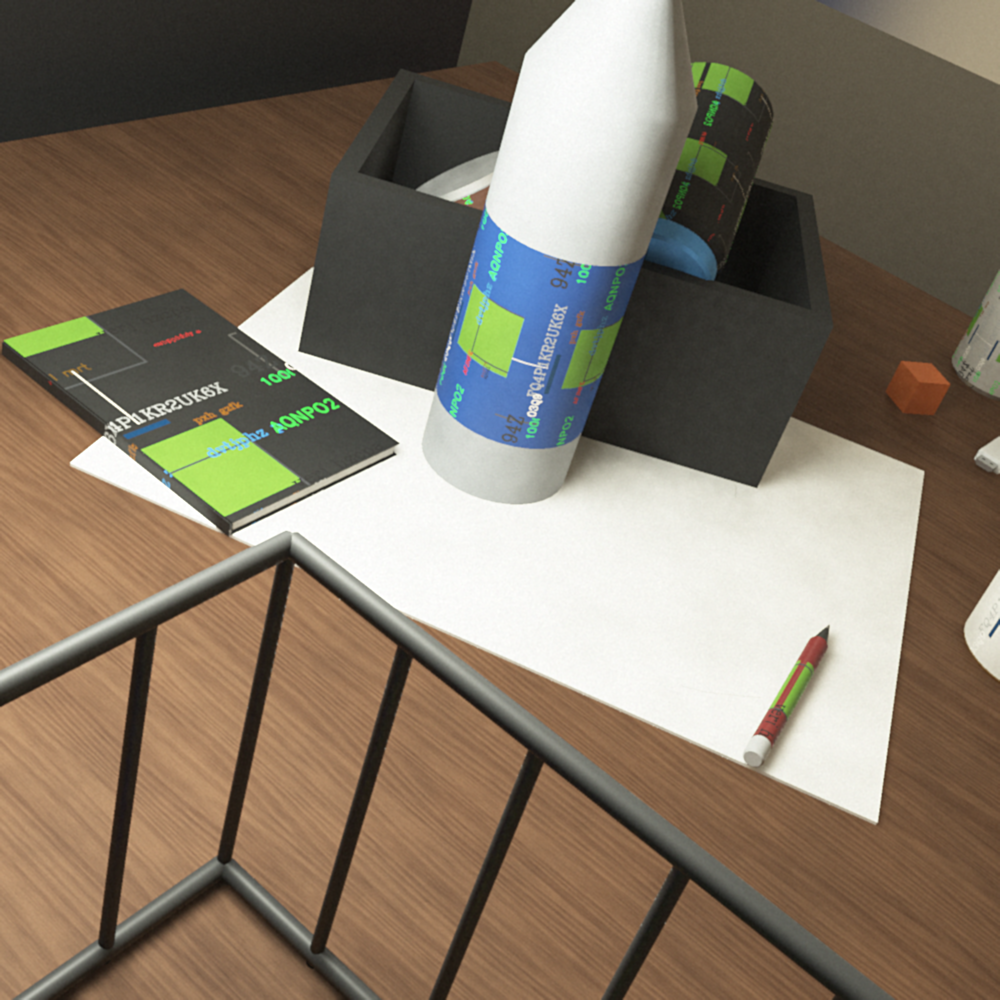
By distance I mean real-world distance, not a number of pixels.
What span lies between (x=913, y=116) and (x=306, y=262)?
386.8 cm

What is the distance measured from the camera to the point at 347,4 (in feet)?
3.96

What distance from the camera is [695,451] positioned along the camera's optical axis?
811 mm

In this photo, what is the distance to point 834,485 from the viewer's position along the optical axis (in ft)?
2.78

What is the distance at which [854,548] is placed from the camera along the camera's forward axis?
2.609 feet

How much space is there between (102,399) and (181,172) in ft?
1.05

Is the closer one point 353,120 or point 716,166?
point 716,166

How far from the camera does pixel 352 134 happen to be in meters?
1.10

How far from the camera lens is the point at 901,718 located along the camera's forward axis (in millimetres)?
683

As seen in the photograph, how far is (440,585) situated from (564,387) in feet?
0.41

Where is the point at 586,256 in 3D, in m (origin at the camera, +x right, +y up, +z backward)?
(0.043, 0.121, -0.647)

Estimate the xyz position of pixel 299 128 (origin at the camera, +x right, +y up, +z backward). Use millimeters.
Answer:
(-166, 308, -1082)

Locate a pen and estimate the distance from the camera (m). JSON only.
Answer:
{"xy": [786, 700], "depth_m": 0.651}

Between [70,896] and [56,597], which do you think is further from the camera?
[56,597]

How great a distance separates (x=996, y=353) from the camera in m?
0.99

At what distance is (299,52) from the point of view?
1.19 metres

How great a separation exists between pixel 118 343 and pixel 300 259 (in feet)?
0.63

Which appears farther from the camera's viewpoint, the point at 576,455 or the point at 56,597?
the point at 576,455
